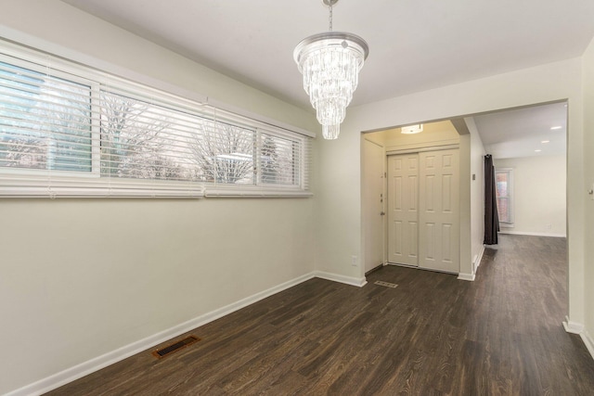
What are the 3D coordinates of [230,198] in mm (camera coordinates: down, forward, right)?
(10, 2777, -686)

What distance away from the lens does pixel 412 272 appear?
4.25 m

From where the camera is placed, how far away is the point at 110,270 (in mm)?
1916

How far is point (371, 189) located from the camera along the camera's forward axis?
417 cm

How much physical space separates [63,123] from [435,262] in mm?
4741

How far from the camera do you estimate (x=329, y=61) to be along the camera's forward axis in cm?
134

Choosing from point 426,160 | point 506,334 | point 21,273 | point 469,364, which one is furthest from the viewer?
point 426,160

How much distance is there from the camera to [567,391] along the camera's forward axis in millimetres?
1646

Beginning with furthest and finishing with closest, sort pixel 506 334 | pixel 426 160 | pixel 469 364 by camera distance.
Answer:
pixel 426 160 → pixel 506 334 → pixel 469 364

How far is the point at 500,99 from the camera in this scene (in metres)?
2.63

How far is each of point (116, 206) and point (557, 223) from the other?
10.8 m

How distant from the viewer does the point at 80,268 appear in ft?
5.85

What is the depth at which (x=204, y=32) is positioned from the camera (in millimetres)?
2016

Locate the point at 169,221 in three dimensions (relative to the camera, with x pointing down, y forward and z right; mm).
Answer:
(195, 2256, -1071)

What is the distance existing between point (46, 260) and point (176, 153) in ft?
3.74

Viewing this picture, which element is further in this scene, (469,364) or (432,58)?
(432,58)

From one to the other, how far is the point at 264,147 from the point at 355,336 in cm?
218

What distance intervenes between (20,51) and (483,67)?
3474 mm

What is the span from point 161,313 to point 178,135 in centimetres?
150

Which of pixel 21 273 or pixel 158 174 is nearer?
pixel 21 273

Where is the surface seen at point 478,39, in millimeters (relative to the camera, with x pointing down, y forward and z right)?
(-1215, 2057, 1389)

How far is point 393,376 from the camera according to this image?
1.80m
